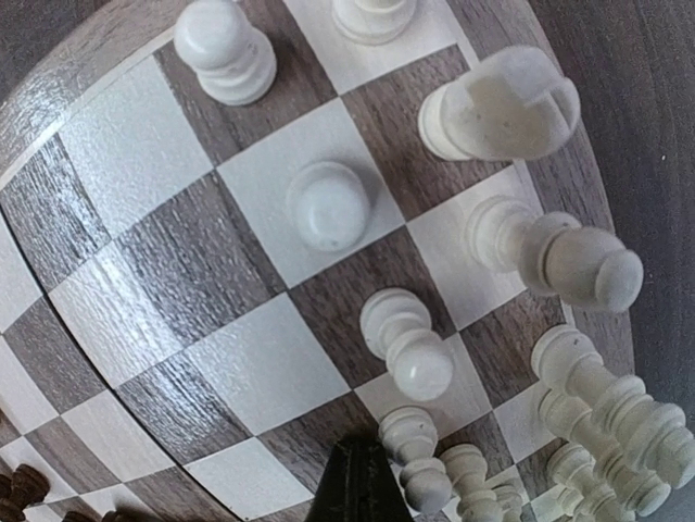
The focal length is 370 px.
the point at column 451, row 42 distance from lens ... 70mm
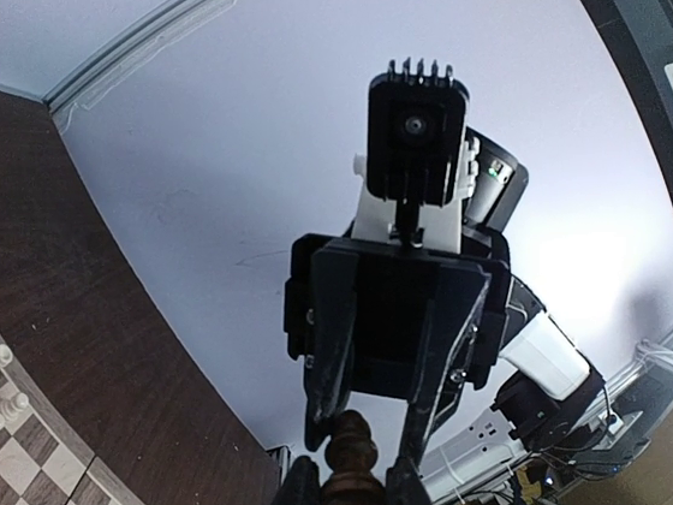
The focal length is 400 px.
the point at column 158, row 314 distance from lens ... 547mm
